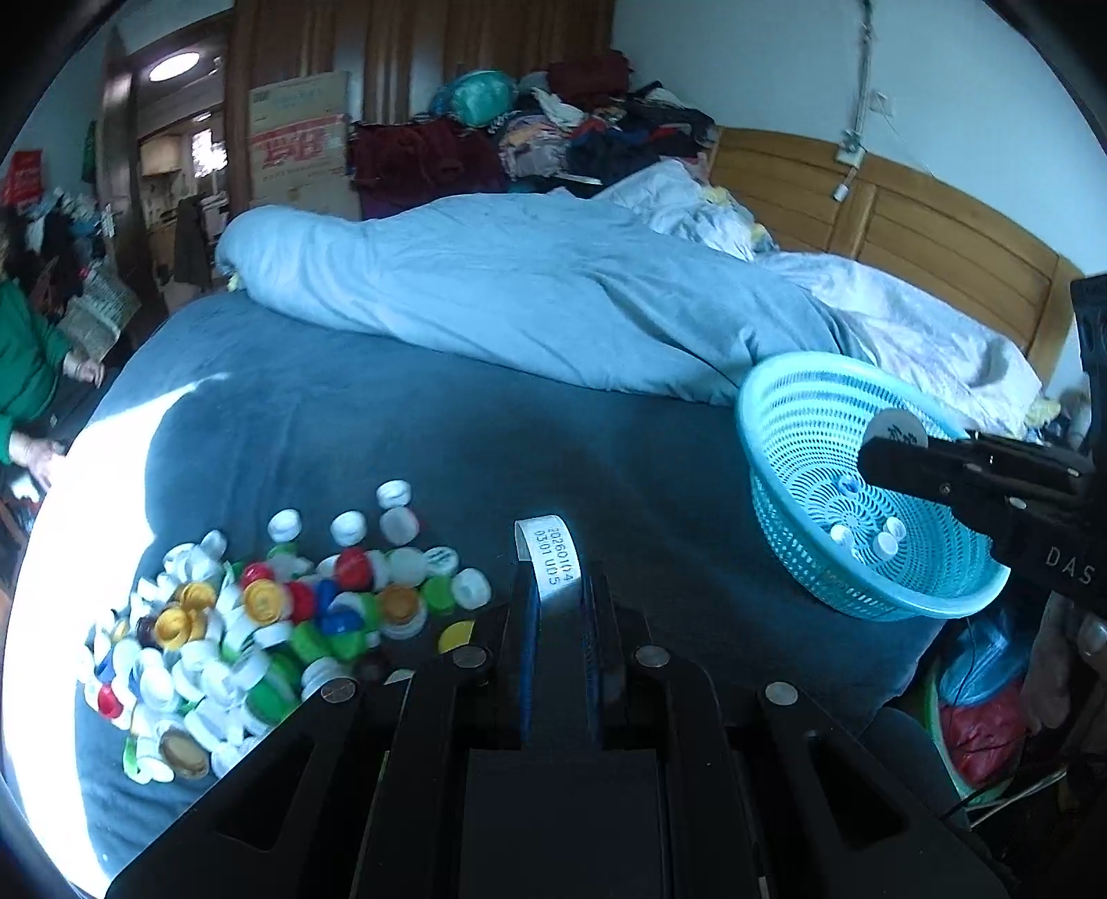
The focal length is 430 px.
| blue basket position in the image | (x=782, y=415) |
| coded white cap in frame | Yes |
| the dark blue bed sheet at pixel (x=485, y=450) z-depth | 460 mm |
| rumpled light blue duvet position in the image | (x=554, y=298) |
